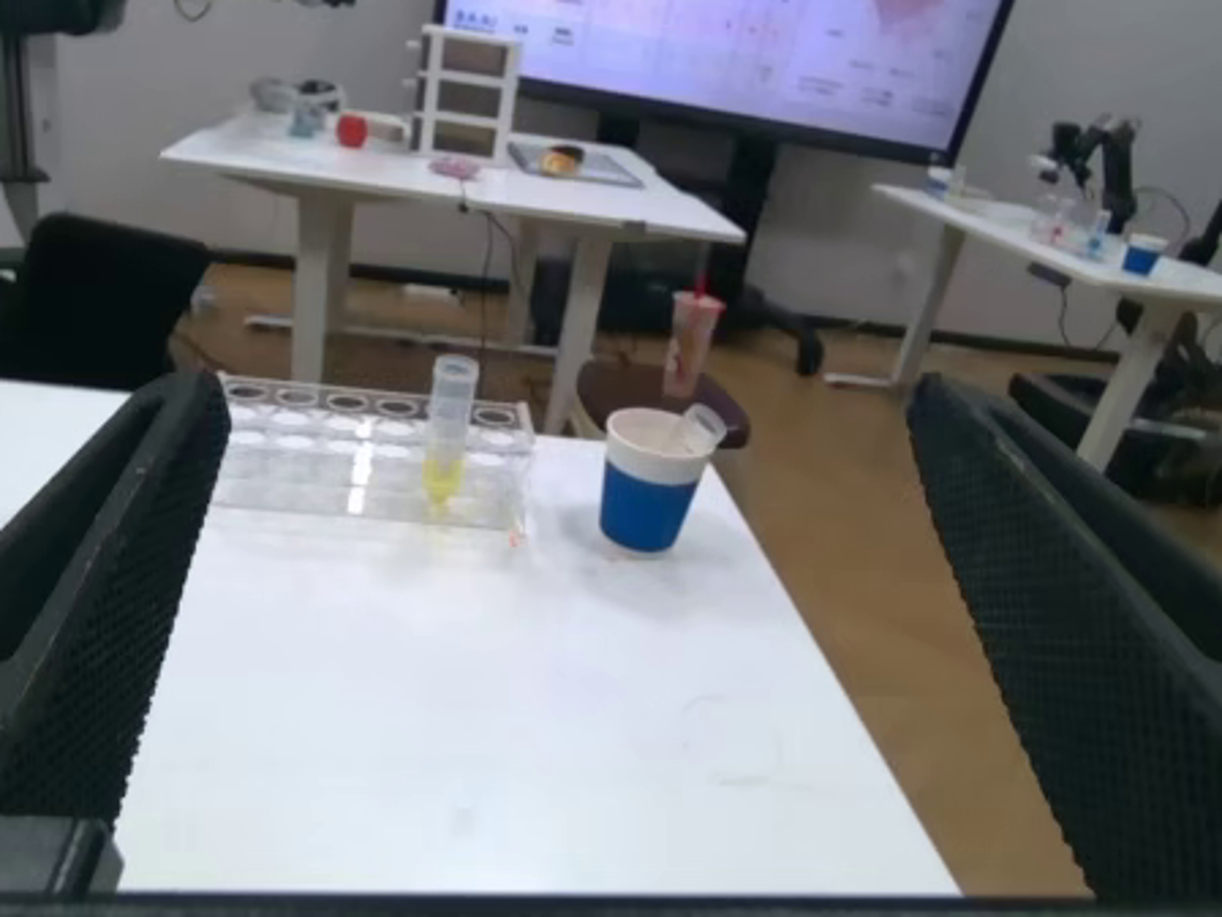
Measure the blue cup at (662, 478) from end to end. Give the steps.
Physical size ≈ 10.3 cm
Endpoints: (658, 549), (667, 411)
Apparent size = sqrt((667 - 658)^2 + (549 - 411)^2) = 138 px
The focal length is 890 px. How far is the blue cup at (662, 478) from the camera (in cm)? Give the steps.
Distance = focal length * physical size / apparent size = 890 * 10.3 / 138 = 66.4 cm
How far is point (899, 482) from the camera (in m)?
2.510
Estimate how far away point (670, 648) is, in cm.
56.2
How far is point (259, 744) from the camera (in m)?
0.449
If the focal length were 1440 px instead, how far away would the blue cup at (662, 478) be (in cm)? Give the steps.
Distance = focal length * physical size / apparent size = 1440 * 10.3 / 138 = 107.5 cm
